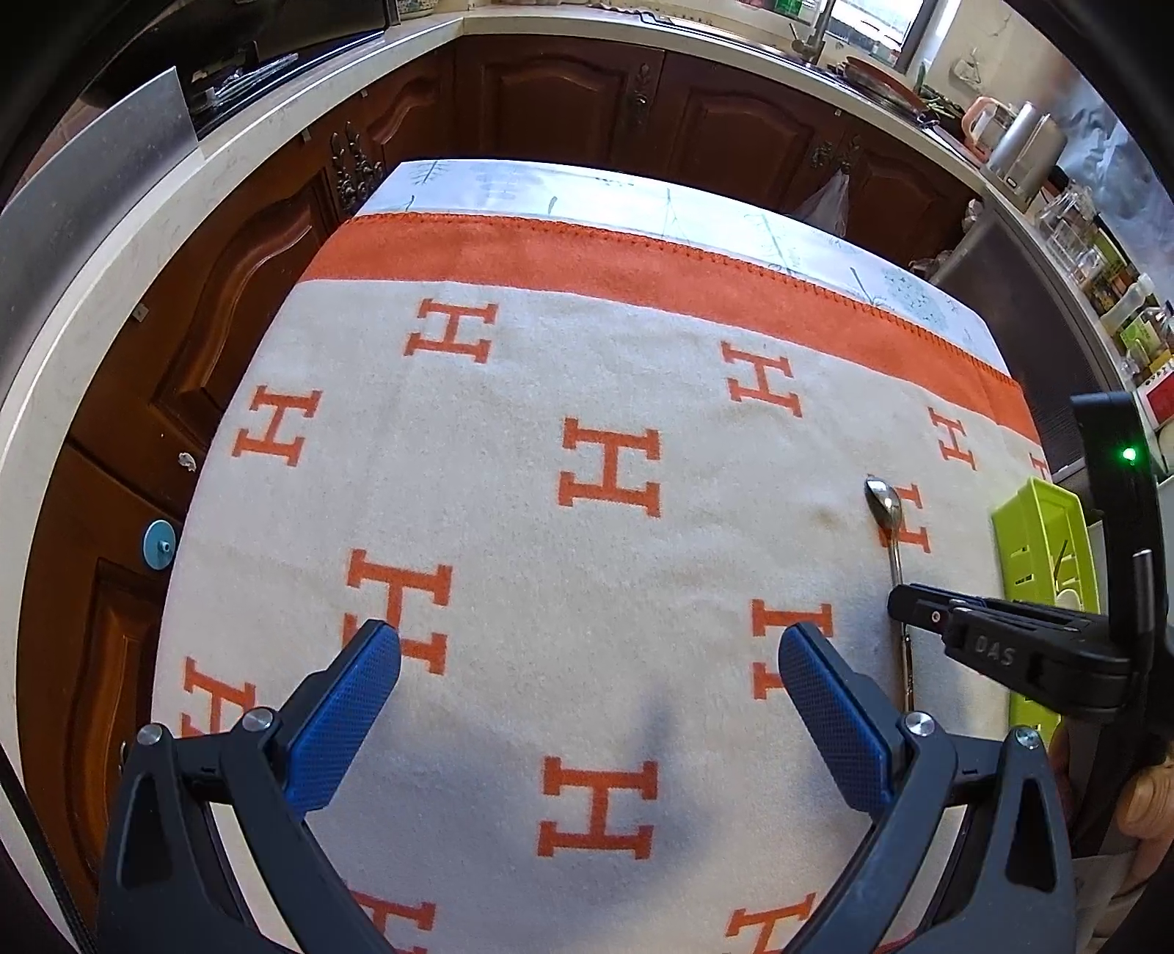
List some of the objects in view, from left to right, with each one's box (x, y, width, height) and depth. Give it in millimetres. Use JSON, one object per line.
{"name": "white orange tablecloth", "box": [154, 212, 889, 742], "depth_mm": 199}
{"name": "clear plastic bag", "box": [795, 170, 54, 68], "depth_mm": 668}
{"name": "metal spoon", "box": [865, 475, 51, 238], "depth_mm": 209}

